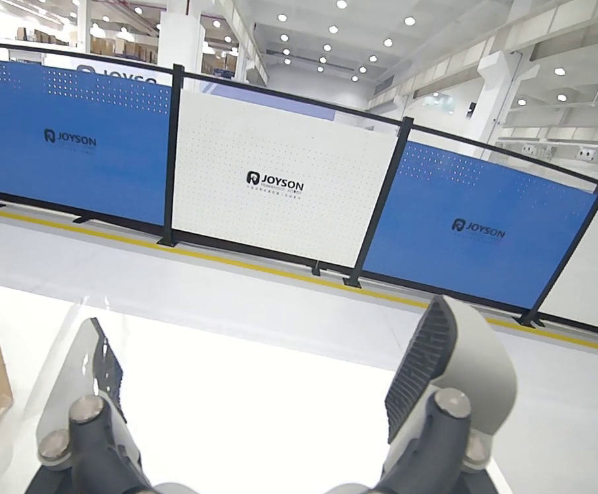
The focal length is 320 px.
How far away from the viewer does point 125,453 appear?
6.8 cm

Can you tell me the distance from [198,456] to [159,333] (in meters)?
0.19

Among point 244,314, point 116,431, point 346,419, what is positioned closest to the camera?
point 116,431

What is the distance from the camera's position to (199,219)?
6.390ft

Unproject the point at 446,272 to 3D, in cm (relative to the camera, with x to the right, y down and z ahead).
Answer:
(93.7, 18.3, 207.6)

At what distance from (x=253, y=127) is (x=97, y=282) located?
3.826 ft

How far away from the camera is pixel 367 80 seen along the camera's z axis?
6.40 meters

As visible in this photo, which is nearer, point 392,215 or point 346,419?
point 346,419

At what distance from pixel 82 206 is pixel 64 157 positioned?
12.24 inches

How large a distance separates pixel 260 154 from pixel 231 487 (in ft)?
5.70

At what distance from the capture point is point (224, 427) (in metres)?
0.30

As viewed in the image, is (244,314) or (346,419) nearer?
(346,419)

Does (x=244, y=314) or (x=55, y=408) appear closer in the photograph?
(x=55, y=408)

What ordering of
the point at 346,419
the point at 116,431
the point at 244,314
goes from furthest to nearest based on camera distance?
the point at 244,314, the point at 346,419, the point at 116,431

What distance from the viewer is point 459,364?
0.08m

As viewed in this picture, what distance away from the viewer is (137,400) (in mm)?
306

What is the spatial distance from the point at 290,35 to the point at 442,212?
562.8cm

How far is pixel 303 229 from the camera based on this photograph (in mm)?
1960

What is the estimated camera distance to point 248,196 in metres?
1.90

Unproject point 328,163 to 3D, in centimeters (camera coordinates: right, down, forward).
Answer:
(15.5, -44.1, 184.7)

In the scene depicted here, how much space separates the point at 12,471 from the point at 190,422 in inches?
5.82

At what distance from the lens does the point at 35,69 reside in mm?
1750

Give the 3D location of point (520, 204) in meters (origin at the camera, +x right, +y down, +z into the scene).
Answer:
(1.320, -0.242, 1.980)
